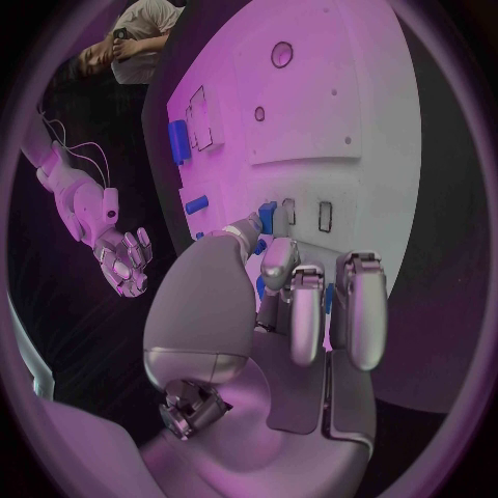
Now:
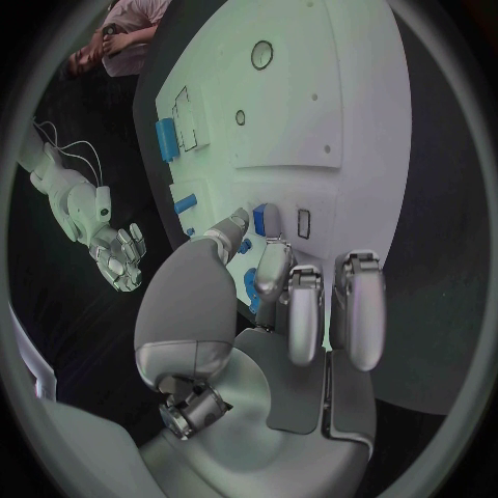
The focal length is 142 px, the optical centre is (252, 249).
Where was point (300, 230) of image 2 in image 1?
[321, 224]
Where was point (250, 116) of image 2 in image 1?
[270, 112]
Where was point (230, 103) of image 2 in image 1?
[249, 100]
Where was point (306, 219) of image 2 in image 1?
[328, 212]
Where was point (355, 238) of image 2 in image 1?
[376, 228]
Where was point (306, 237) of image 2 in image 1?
[327, 230]
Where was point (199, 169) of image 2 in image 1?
[212, 170]
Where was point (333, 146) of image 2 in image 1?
[354, 137]
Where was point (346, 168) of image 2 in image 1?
[364, 159]
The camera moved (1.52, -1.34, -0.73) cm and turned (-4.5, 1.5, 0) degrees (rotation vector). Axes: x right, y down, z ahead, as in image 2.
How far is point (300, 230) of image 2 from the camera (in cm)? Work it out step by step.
In image 1: (321, 224)
Lens distortion: too large to triangulate
Depth ≈ 12.7 cm
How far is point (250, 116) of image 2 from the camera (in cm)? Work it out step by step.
In image 1: (270, 112)
Lens distortion: too large to triangulate
Depth ≈ 10.5 cm
